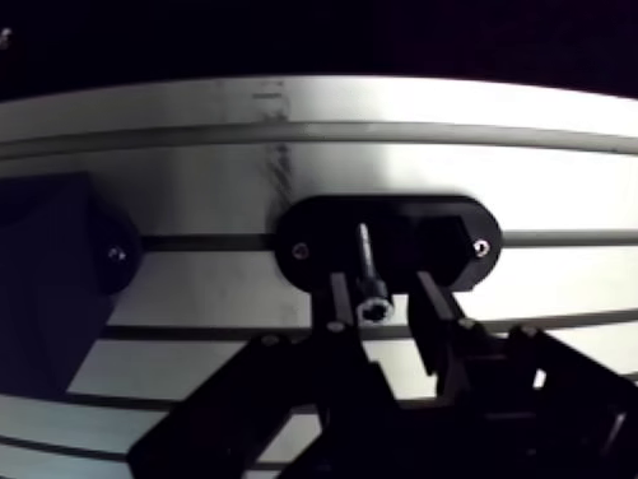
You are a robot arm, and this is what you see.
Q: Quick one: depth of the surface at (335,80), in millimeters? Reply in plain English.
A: Seen from the camera, the surface at (335,80) lies at a depth of 196 mm.
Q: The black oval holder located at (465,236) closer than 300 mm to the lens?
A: yes
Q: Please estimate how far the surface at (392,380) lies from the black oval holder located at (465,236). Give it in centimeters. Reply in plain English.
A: Between the surface at (392,380) and the black oval holder located at (465,236), the distance is 9.5 cm.
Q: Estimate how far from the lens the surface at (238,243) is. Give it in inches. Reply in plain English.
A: Seen from the camera, the surface at (238,243) lies at a depth of 8.9 in.
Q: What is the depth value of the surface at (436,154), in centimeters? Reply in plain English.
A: The surface at (436,154) sits 20.9 cm from the camera.
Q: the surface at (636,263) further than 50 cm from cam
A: no
